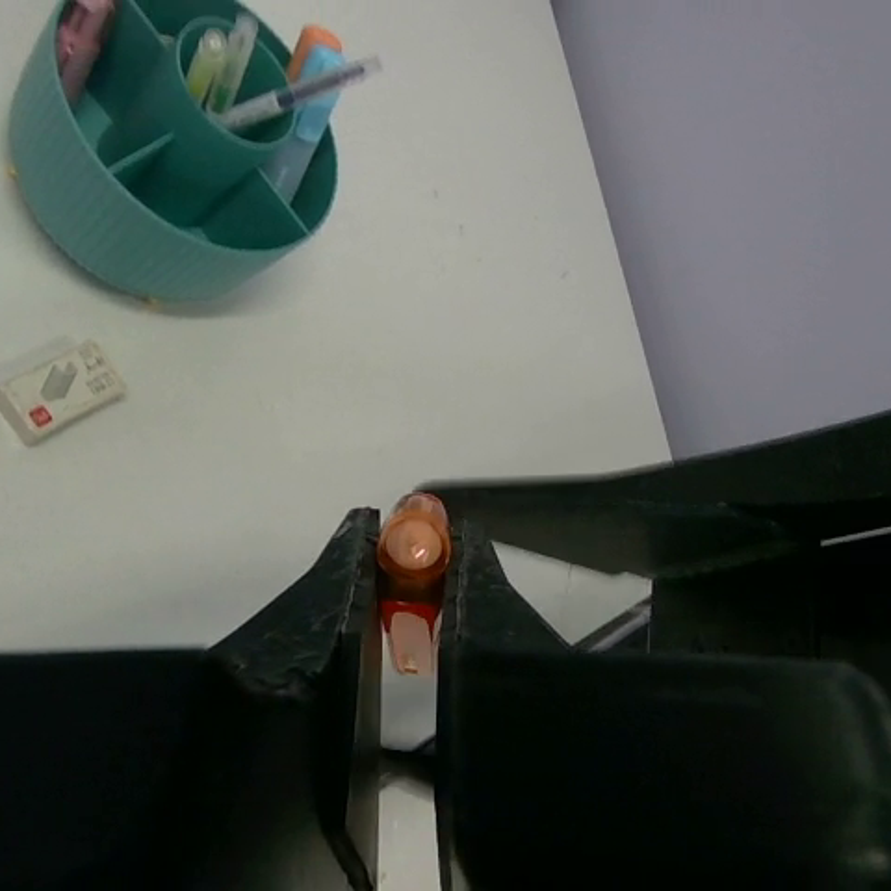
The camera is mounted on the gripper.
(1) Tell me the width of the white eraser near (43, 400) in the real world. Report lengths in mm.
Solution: 31 millimeters
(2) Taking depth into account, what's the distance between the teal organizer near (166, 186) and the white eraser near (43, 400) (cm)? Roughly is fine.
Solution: 12 centimeters
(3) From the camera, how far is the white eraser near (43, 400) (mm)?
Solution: 344 millimeters
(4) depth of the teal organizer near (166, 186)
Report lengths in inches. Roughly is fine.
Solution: 14 inches
